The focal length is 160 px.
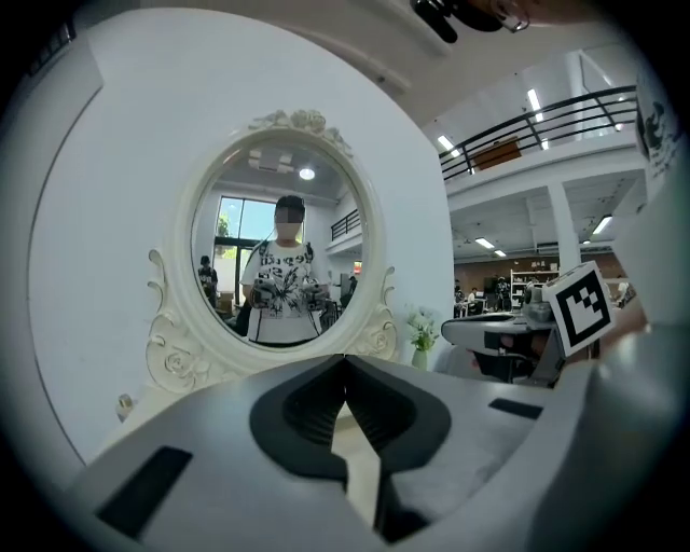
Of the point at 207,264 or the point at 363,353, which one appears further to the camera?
the point at 363,353

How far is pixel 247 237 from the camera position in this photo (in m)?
0.342

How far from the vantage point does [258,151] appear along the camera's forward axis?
0.331m

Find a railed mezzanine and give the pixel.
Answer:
(561, 113)

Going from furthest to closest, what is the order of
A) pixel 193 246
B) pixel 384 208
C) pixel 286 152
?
pixel 384 208
pixel 286 152
pixel 193 246

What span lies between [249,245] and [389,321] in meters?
0.448

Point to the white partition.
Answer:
[109,217]

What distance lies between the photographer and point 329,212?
0.446 meters

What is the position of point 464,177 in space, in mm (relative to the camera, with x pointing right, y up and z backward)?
(2024, 1676, -2161)

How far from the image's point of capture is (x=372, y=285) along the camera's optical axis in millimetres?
455

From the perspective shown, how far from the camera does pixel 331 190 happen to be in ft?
1.455

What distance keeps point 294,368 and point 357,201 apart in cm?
48.1

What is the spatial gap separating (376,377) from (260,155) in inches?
19.99

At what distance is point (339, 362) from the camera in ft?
0.313

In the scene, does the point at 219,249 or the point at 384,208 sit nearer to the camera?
the point at 219,249

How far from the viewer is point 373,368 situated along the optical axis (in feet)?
0.278

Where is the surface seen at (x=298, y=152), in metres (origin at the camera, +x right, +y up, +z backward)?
(-0.131, 0.345, -0.383)

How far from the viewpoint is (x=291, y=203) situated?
400 mm

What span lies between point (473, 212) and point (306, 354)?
3.533 m
